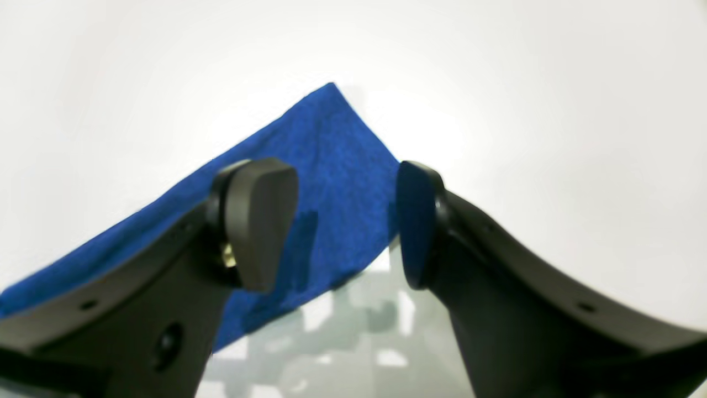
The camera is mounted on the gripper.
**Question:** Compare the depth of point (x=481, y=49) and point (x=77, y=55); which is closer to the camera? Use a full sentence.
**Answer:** For point (x=481, y=49) versus point (x=77, y=55), closer to the camera is point (x=481, y=49).

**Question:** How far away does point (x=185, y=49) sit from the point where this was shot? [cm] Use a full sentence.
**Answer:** In camera coordinates, point (x=185, y=49) has a depth of 19.5 cm.

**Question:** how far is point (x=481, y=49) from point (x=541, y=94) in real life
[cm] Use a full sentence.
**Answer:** As the crow flies, point (x=541, y=94) to point (x=481, y=49) is 4.2 cm.

